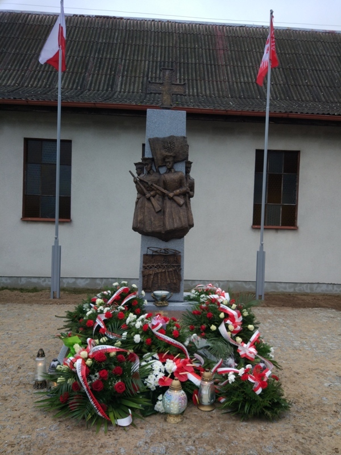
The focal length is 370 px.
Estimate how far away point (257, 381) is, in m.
2.975
